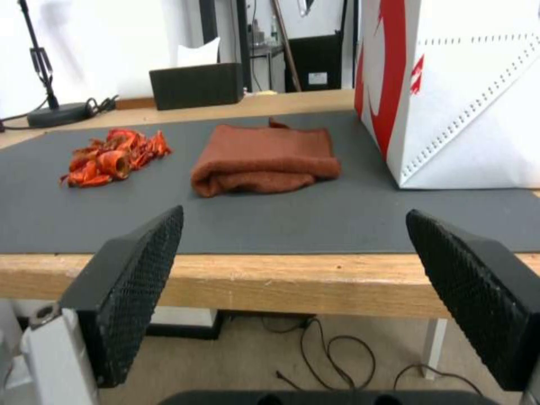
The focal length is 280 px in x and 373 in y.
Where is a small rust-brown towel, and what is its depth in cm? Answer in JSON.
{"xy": [276, 158], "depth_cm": 30.0}
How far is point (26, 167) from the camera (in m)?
0.448
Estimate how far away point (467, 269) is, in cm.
8.7
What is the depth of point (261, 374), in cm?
105.3
